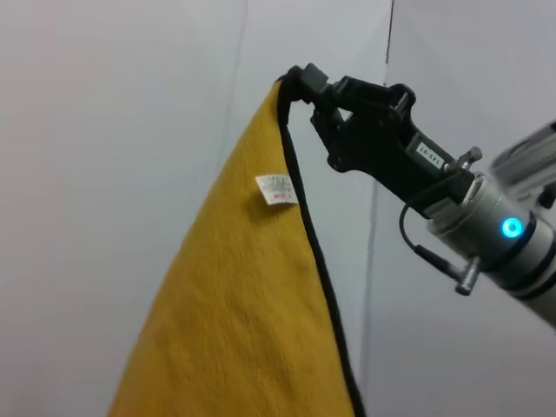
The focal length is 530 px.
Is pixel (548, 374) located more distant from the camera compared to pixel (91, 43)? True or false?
True.

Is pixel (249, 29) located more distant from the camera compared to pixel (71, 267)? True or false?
True.

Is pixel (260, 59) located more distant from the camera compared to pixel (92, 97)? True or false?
True.

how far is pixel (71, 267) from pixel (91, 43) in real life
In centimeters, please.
22.0

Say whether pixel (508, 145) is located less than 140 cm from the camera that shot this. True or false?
True.

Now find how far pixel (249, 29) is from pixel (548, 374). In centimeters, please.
61.9

